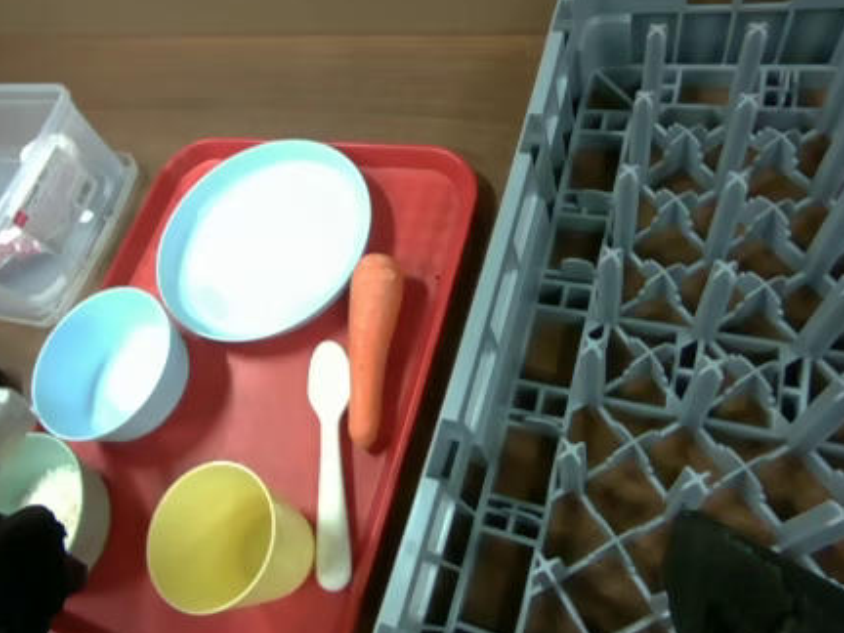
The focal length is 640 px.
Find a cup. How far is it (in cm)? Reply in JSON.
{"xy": [227, 534], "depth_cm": 37.1}
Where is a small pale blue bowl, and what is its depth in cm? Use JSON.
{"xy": [110, 366], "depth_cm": 50.9}
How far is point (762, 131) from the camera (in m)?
0.41
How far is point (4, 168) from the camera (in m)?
0.68
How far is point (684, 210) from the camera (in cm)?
38.9
